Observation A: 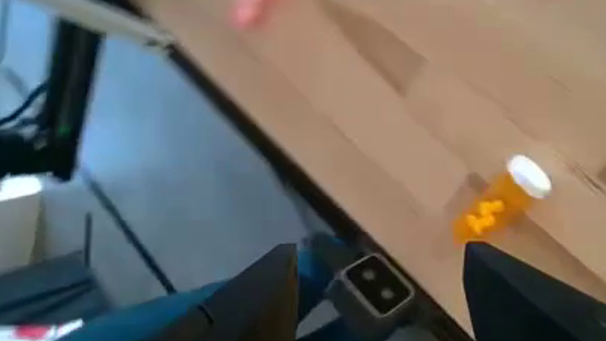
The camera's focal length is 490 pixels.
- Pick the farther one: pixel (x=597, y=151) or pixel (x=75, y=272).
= pixel (x=75, y=272)
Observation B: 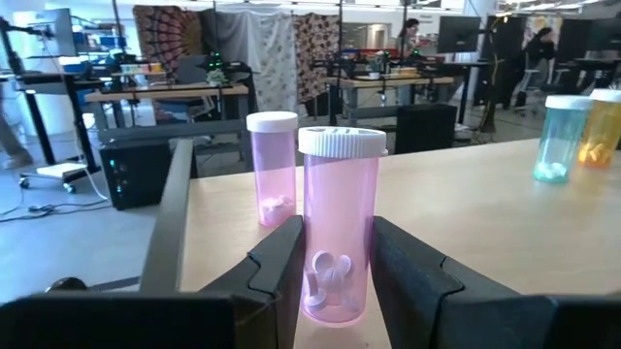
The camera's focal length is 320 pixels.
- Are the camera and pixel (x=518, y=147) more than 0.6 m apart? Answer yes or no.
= no
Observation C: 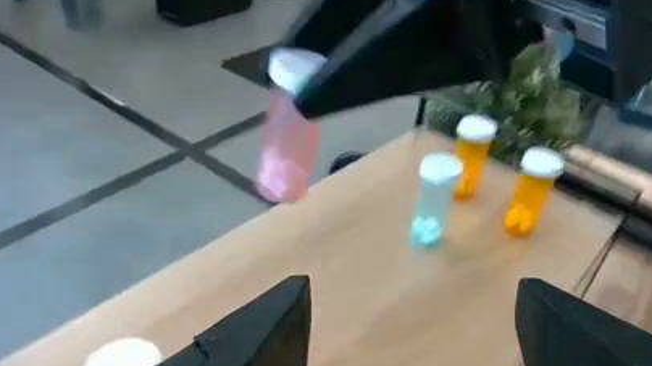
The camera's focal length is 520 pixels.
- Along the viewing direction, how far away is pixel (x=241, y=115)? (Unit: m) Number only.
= 2.491
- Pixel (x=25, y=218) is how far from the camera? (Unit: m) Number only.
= 1.795
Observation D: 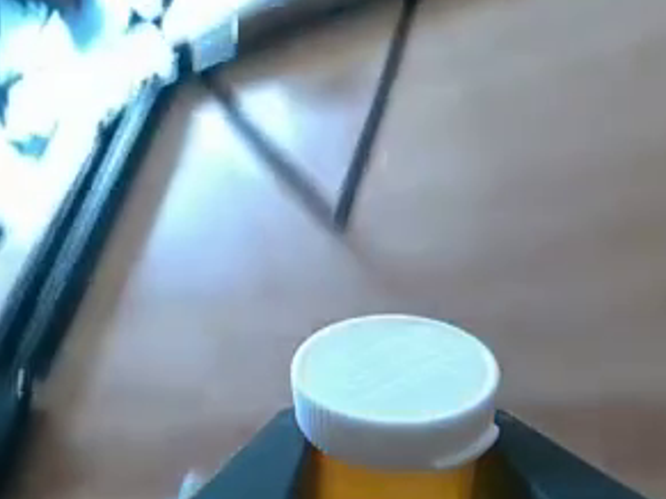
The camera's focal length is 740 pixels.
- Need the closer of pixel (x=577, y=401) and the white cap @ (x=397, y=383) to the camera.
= white cap @ (x=397, y=383)
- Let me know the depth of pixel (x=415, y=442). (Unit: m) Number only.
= 0.083
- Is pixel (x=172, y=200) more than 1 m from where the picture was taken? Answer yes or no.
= no
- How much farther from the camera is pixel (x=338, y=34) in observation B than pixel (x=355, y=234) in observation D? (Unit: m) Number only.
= 4.202
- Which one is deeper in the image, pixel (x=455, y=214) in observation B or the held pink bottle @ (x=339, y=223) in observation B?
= pixel (x=455, y=214) in observation B
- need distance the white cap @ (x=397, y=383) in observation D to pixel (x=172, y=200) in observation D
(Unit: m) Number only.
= 0.505
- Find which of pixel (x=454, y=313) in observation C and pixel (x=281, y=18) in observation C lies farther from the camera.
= pixel (x=281, y=18) in observation C
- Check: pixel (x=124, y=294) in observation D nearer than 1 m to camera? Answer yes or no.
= yes
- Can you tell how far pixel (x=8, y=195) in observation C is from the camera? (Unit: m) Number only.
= 1.884
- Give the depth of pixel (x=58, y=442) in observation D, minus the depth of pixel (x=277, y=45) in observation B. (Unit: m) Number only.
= -4.051
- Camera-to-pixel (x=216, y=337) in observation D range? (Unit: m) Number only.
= 0.446
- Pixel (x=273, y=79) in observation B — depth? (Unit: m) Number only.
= 4.665
